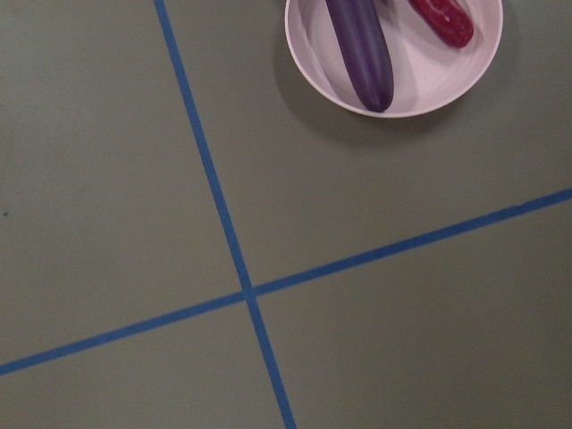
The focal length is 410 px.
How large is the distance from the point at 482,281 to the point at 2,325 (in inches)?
18.45

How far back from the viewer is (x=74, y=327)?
40.8 centimetres

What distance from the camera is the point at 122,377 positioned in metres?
0.399

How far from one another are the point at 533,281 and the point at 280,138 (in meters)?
0.270

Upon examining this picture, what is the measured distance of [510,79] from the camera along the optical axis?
394mm

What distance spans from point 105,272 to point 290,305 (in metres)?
0.187

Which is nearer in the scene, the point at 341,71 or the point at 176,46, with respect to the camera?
the point at 341,71

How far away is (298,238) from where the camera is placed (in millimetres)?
399

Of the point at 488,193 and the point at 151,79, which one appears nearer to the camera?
the point at 488,193

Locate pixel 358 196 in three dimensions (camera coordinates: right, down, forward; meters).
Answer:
(0.070, -0.019, 0.397)

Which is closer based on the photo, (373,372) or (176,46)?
(373,372)

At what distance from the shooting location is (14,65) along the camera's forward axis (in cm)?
44.2

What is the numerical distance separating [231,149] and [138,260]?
0.143 m

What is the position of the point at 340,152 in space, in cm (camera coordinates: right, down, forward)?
(5.3, -6.2, 40.2)

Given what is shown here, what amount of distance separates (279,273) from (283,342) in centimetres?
6.4

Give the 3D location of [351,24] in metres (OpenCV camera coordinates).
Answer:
(0.058, -0.170, 0.368)

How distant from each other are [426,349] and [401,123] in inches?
8.39

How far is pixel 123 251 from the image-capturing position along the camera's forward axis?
41.1cm

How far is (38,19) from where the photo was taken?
0.445m

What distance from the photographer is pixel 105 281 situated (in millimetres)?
410

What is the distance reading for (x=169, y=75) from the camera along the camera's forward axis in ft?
1.397
